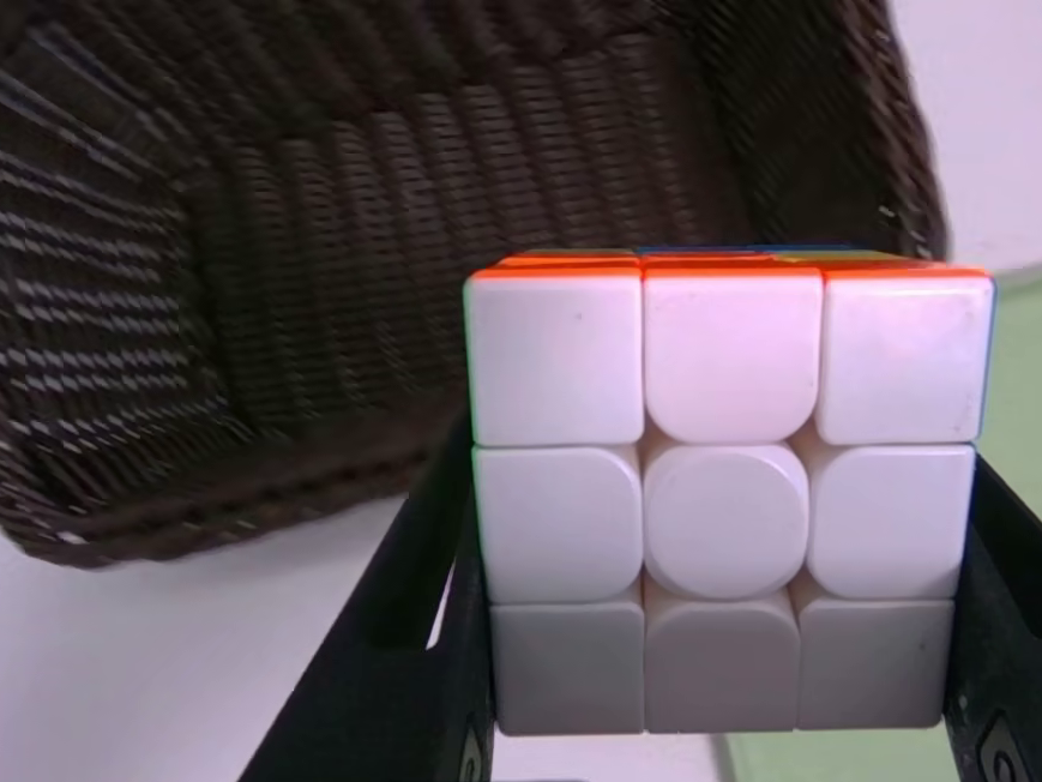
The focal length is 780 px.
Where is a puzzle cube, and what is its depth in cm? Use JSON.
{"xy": [723, 521], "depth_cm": 9.7}
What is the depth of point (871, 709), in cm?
10.5
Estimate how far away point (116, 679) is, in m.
0.322
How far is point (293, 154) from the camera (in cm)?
33.4
